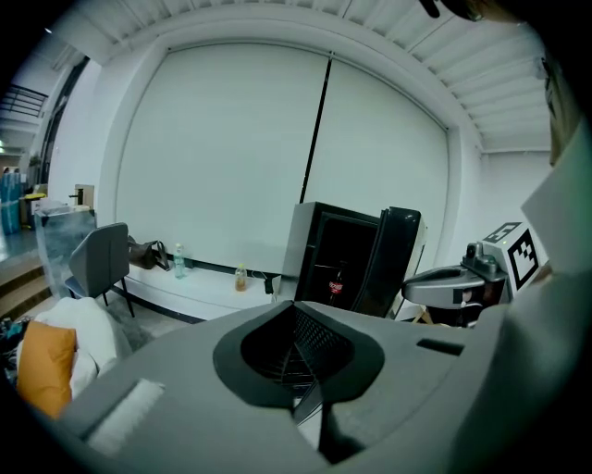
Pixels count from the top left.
[request] Does the red-labelled bottle at column 337, row 282 or point column 293, row 139 sit farther from the camera?
A: point column 293, row 139
B: the red-labelled bottle at column 337, row 282
[reply] A
[request] How far is point column 256, row 202 from me, looking through this camera?
A: 23 cm
B: 94 cm
C: 46 cm
D: 11 cm
[reply] B
[request] Point column 351, row 203 to point column 240, row 254, how far?
A: 46 cm
B: 93 cm
C: 23 cm
[reply] B
[request] What is the distance between the camera and point column 293, row 116?
A: 84 cm
B: 50 cm
C: 141 cm
D: 236 cm
[reply] A
